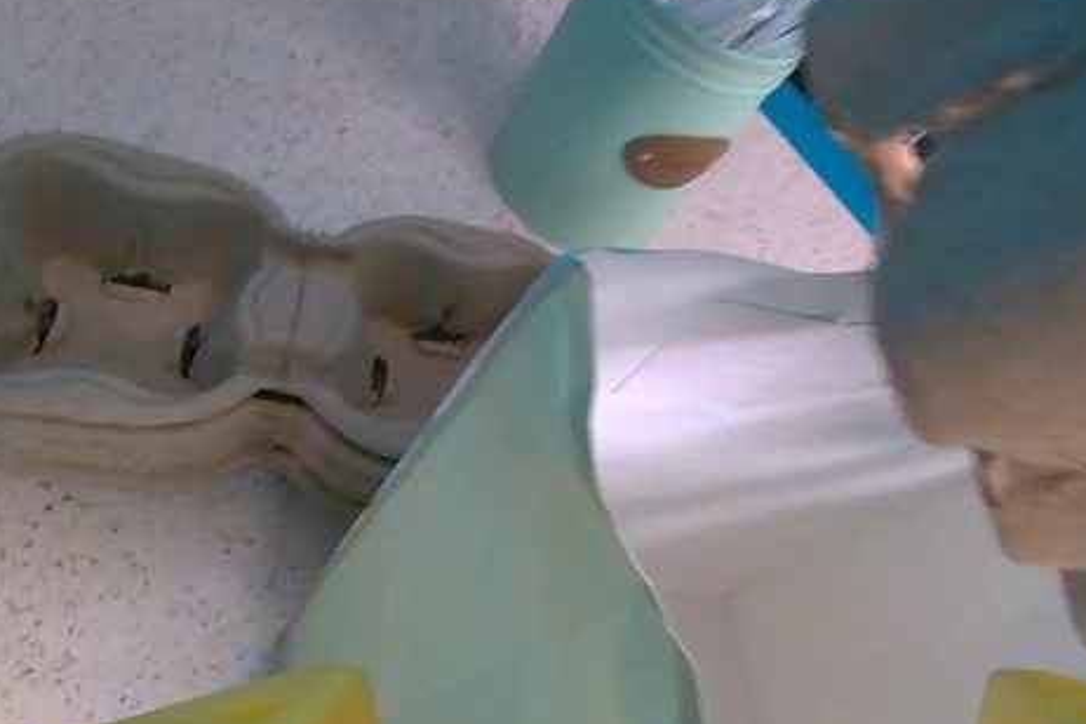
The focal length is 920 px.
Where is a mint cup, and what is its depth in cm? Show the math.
Position in the image: (628, 106)
Opposite edges: (539, 57), (704, 173)
Size in the image = √((704 - 539)² + (173 - 57)²) = 202 px
Real size ≈ 10.0 cm
Distance from the camera = focal length × real size / size in the image = 920 × 10.0 / 202 = 45.5 cm
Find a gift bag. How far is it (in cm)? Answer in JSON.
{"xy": [687, 720], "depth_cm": 11.7}
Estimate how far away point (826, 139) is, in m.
0.69
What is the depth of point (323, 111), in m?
0.47
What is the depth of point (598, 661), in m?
0.13
